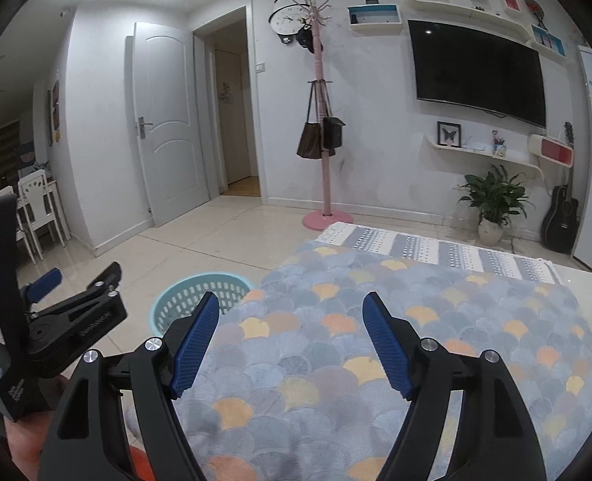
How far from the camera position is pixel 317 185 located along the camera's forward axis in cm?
191.0

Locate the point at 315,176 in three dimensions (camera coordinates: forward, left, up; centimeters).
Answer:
(188.4, -15.9, 51.9)

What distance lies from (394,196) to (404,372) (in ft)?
5.865

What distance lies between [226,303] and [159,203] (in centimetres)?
172.9

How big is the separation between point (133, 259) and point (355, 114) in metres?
1.904

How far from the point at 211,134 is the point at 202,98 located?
1.491 ft

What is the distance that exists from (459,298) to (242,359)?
1.271ft

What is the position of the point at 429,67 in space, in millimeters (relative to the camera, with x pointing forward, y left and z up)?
(1076, -888, 1143)

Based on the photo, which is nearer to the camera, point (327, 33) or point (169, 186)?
point (327, 33)

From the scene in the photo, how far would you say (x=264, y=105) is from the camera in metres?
1.781

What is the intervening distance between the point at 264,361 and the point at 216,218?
1.834m

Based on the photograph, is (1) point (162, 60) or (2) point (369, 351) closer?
(2) point (369, 351)

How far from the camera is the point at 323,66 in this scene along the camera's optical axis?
4.727 feet

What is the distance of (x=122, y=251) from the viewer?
4.977 ft

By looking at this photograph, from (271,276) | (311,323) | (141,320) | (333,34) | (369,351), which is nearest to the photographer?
(369,351)

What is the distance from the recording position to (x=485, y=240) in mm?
1218

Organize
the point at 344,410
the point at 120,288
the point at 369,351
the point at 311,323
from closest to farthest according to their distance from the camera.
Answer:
1. the point at 344,410
2. the point at 369,351
3. the point at 311,323
4. the point at 120,288

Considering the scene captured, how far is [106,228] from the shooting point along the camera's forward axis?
1516mm

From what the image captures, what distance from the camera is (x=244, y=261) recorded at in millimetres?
1322

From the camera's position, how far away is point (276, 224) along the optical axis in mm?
1775

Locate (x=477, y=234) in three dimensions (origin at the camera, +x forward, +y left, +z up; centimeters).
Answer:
(139.9, -134.6, 4.0)

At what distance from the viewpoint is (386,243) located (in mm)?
583

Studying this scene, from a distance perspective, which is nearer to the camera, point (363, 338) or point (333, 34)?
point (363, 338)
